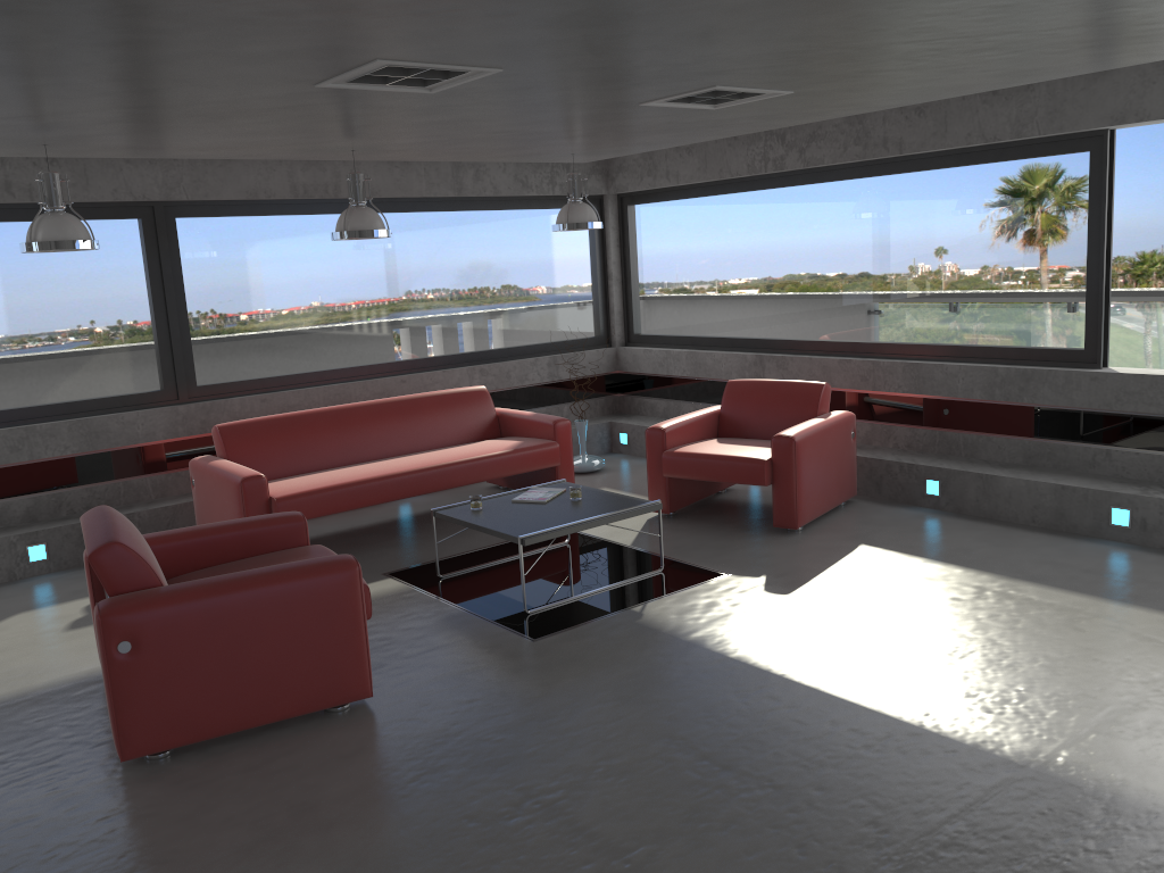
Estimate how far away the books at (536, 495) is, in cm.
630.1
